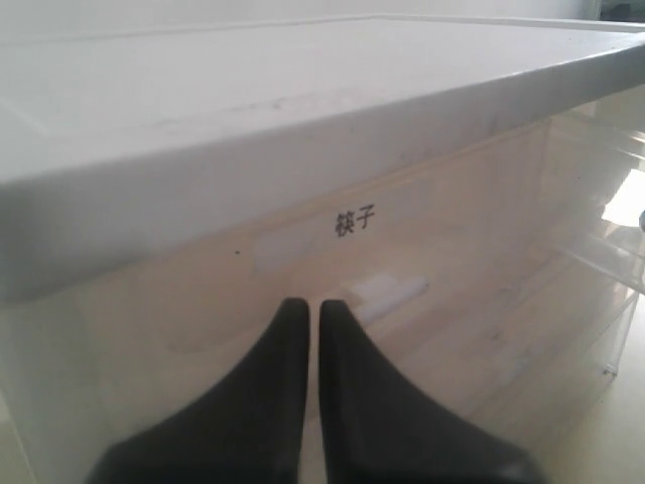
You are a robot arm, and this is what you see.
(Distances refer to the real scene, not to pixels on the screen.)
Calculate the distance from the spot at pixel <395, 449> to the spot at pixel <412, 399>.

It's about 0.7 inches.

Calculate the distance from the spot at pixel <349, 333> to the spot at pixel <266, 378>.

It's about 0.9 inches.

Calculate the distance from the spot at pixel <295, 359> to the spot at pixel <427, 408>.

It's about 1.0 inches.

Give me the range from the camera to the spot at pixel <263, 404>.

The depth is 2.7 inches.

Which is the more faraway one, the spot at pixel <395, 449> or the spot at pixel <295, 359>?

I'd go with the spot at pixel <295, 359>.

